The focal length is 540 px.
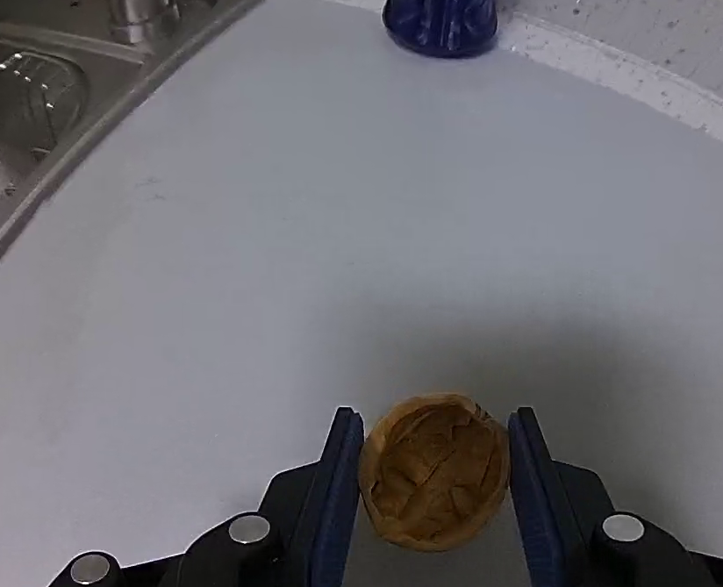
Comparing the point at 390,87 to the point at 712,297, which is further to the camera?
the point at 390,87

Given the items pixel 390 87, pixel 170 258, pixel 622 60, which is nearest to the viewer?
pixel 170 258

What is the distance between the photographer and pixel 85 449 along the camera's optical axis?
0.472 feet

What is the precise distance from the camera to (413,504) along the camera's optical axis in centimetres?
11.5

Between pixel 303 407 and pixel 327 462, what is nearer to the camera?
pixel 327 462

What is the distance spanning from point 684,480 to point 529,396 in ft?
0.189

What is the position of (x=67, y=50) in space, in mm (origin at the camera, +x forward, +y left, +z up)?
(261, 178, 140)

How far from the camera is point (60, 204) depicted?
0.191 metres

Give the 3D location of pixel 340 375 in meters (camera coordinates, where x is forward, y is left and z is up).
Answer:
(0.157, 0.006, -0.024)

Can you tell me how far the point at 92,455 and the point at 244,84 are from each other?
0.164 meters

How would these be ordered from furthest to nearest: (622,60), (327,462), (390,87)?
(622,60) > (390,87) > (327,462)

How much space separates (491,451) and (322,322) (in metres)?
0.069

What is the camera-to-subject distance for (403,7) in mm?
223

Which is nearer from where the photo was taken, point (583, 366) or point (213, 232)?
point (583, 366)

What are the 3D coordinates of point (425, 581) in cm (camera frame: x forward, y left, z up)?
(12.7, -1.5, -7.5)

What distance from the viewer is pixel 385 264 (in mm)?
176

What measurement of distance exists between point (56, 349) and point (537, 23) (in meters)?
0.273

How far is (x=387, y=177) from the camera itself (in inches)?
7.71

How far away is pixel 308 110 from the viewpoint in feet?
0.705

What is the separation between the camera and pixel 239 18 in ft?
0.836

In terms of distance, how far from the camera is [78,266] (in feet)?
0.579

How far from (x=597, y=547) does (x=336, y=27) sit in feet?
0.832

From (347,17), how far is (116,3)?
0.127 m
